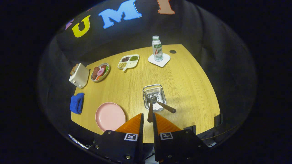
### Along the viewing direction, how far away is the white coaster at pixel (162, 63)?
approx. 46 cm

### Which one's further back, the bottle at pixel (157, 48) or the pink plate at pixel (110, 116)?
the bottle

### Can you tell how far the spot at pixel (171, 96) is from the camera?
approx. 33 cm

